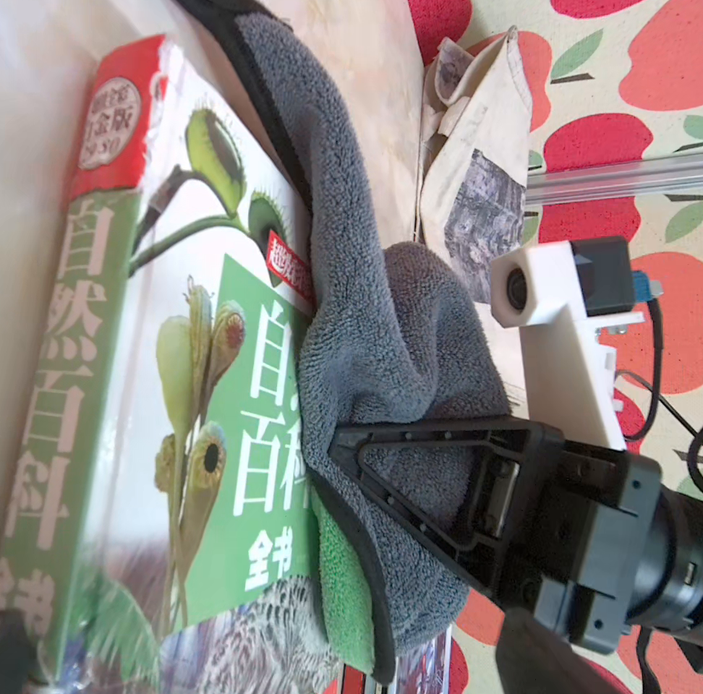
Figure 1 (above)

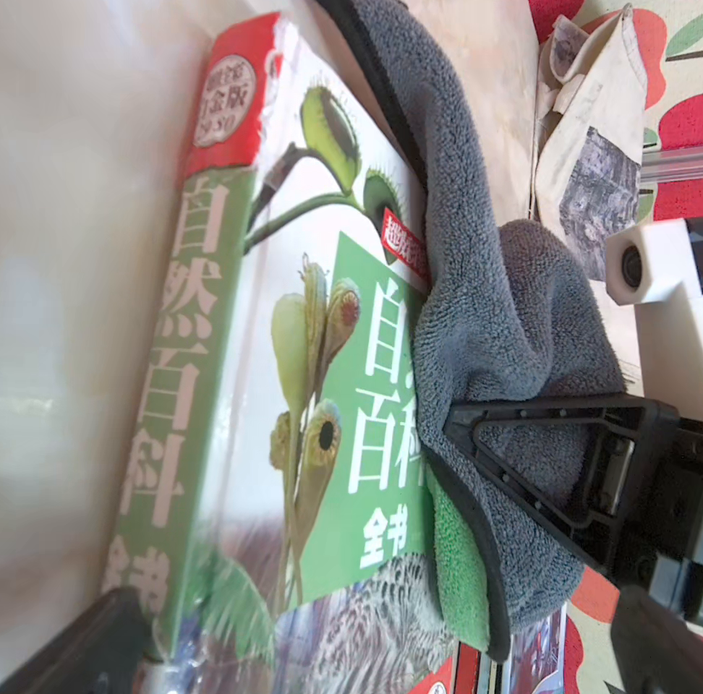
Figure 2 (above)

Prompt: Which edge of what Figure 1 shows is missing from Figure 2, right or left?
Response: Right.

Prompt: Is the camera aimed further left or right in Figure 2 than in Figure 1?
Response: Left.

